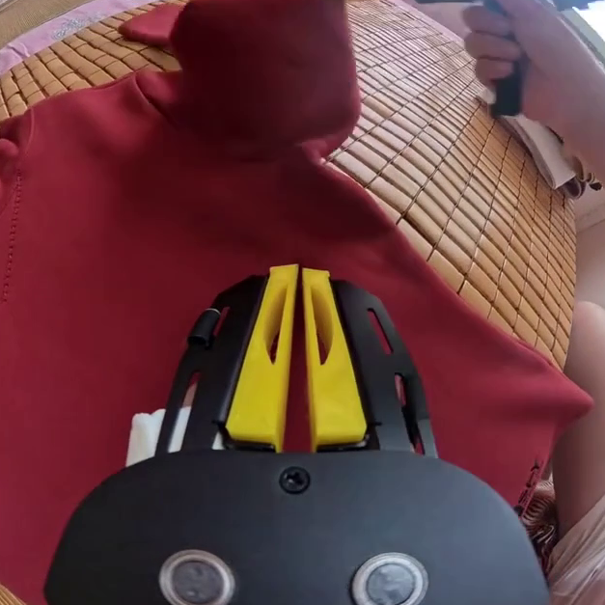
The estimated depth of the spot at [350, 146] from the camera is 23cm.
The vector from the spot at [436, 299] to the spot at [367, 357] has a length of 14cm.
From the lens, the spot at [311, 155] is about 18cm away.
